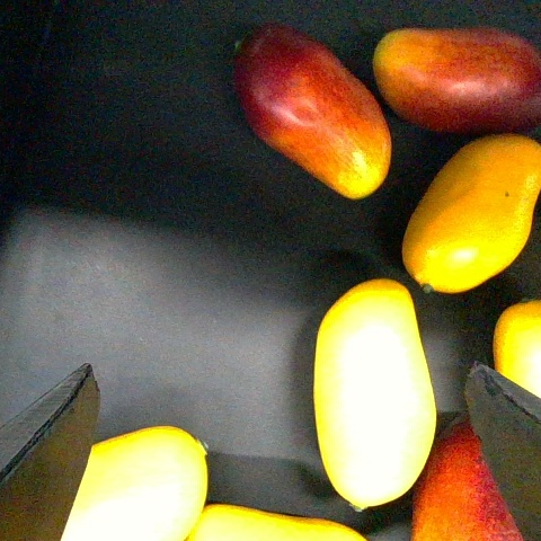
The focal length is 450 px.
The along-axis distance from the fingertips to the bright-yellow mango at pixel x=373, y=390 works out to 90 millimeters.
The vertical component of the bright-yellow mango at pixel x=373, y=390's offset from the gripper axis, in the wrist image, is 92 millimeters down.
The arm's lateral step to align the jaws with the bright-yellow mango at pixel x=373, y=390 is 61 millimeters to the right.
